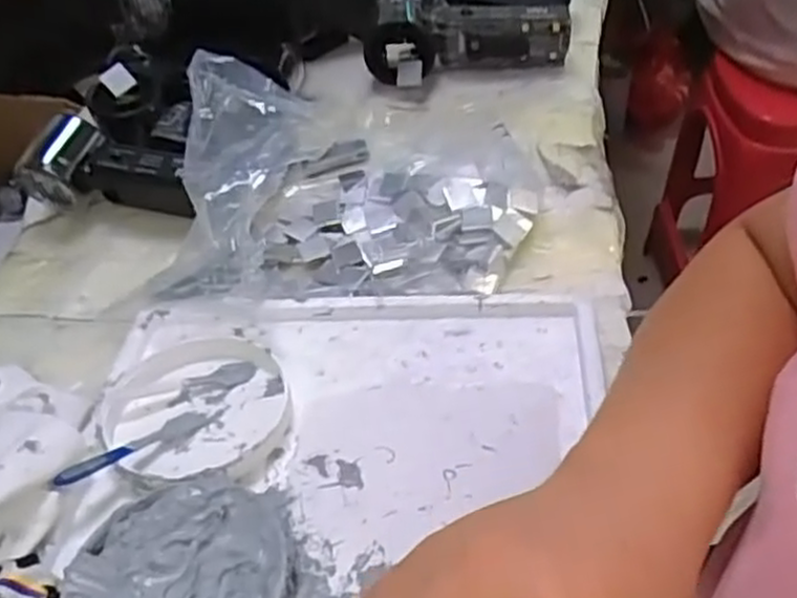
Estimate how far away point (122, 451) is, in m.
0.406
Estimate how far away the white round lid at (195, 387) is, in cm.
43.7
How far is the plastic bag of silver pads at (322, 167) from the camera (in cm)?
51.7
